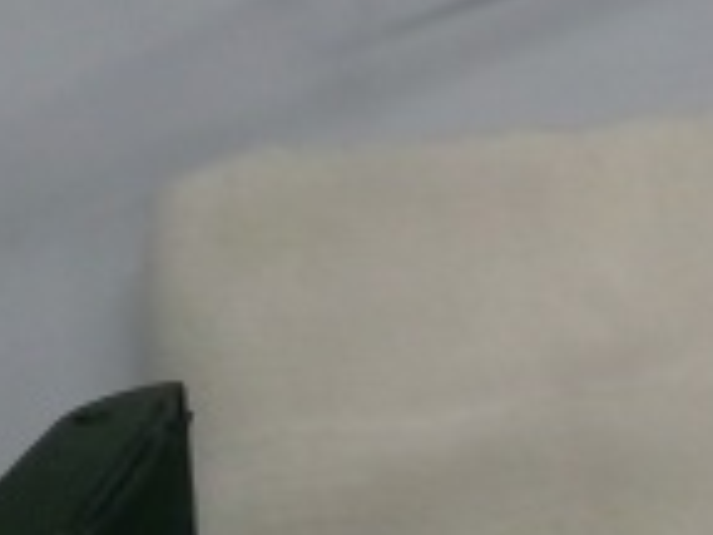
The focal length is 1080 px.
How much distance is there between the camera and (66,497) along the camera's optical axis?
0.077m

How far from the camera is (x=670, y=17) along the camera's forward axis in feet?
0.722

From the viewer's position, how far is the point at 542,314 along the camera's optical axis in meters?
0.177

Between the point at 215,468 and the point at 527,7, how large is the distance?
0.115 m

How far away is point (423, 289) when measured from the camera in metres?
0.178

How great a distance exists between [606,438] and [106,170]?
0.095 meters

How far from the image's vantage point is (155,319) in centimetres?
17.2

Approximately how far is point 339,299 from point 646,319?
0.169 ft

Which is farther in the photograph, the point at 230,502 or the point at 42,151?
the point at 42,151

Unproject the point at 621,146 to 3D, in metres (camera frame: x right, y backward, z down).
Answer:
(0.049, -0.198, -0.022)

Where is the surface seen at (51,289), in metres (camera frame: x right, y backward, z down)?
(-0.048, -0.174, 0.004)

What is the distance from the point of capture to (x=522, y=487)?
0.158 metres

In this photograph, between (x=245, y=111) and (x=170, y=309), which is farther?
(x=245, y=111)

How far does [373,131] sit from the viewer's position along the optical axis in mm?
197

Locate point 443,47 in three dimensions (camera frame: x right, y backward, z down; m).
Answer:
(0.017, -0.211, -0.042)

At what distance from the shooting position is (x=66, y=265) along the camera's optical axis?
0.177 metres

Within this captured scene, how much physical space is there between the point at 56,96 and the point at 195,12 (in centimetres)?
3.2

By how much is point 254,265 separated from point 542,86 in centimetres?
6.8

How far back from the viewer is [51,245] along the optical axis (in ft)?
0.586

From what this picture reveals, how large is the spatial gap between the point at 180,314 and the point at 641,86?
0.100 meters
